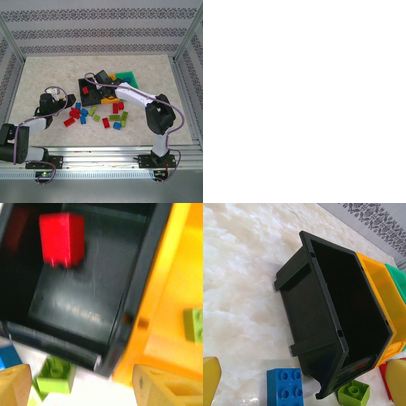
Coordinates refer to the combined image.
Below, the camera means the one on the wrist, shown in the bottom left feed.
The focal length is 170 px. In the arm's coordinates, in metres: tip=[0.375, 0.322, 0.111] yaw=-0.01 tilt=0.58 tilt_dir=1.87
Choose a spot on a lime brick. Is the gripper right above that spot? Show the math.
Lime brick: pixel (201, 325)
Spot straight below the gripper: (93, 356)
Gap right in the picture: about 0.094 m
Gap up in the picture: about 0.025 m
Picture right, in the arm's axes = (cos(yaw), sin(yaw)) = (cos(-0.01), sin(-0.01)) = (1.000, -0.010)
Picture up, in the arm's axes = (-sin(yaw), cos(yaw)) = (0.010, 1.000)
Move = gap right * picture right + gap up * picture up = 0.094 * (1.000, -0.010) + 0.025 * (0.010, 1.000) = (0.094, 0.024) m
New position = tip + move = (0.375, 0.322) + (0.094, 0.024) = (0.469, 0.346) m
Distance to move = sqrt(0.094^2 + 0.024^2) = 0.097 m
Lined up (within 0.02 m)? 0.097 >= 0.02, so no
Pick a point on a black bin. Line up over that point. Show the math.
Black bin: pixel (72, 311)
Spot straight below the gripper: (93, 356)
Gap right in the picture: about -0.028 m
Gap up in the picture: about 0.042 m
Picture right, in the arm's axes = (cos(yaw), sin(yaw)) = (cos(-0.01), sin(-0.01)) = (1.000, -0.010)
Picture up, in the arm's axes = (-sin(yaw), cos(yaw)) = (0.010, 1.000)
Move = gap right * picture right + gap up * picture up = -0.028 * (1.000, -0.010) + 0.042 * (0.010, 1.000) = (-0.028, 0.042) m
New position = tip + move = (0.375, 0.322) + (-0.028, 0.042) = (0.347, 0.364) m
Distance to move = sqrt((-0.028)^2 + 0.042^2) = 0.050 m
Lined up before moving (within 0.02 m)? 0.050 >= 0.02, so no
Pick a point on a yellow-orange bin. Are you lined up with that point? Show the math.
Yellow-orange bin: pixel (184, 268)
Spot straight below the gripper: (93, 356)
Gap right in the picture: about 0.091 m
Gap up in the picture: about 0.084 m
Picture right, in the arm's axes = (cos(yaw), sin(yaw)) = (cos(-0.01), sin(-0.01)) = (1.000, -0.010)
Picture up, in the arm's axes = (-sin(yaw), cos(yaw)) = (0.010, 1.000)
Move = gap right * picture right + gap up * picture up = 0.091 * (1.000, -0.010) + 0.084 * (0.010, 1.000) = (0.092, 0.083) m
New position = tip + move = (0.375, 0.322) + (0.092, 0.083) = (0.467, 0.405) m
Distance to move = sqrt(0.092^2 + 0.083^2) = 0.124 m
Lined up (within 0.02 m)? 0.124 >= 0.02, so no
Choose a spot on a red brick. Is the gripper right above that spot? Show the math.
Red brick: pixel (61, 238)
Spot straight below the gripper: (93, 356)
Gap right in the picture: about -0.026 m
Gap up in the picture: about 0.104 m
Picture right, in the arm's axes = (cos(yaw), sin(yaw)) = (cos(-0.01), sin(-0.01)) = (1.000, -0.010)
Picture up, in the arm's axes = (-sin(yaw), cos(yaw)) = (0.010, 1.000)
Move = gap right * picture right + gap up * picture up = -0.026 * (1.000, -0.010) + 0.104 * (0.010, 1.000) = (-0.025, 0.104) m
New position = tip + move = (0.375, 0.322) + (-0.025, 0.104) = (0.350, 0.426) m
Distance to move = sqrt((-0.025)^2 + 0.104^2) = 0.107 m
Lined up (within 0.02 m)? 0.107 >= 0.02, so no
